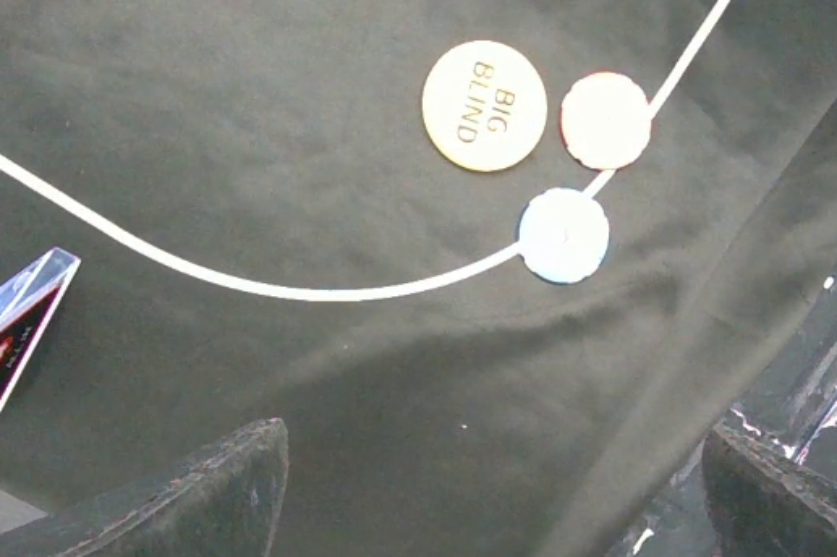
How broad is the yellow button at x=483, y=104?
~5.1 cm
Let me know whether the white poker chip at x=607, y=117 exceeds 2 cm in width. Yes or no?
Yes
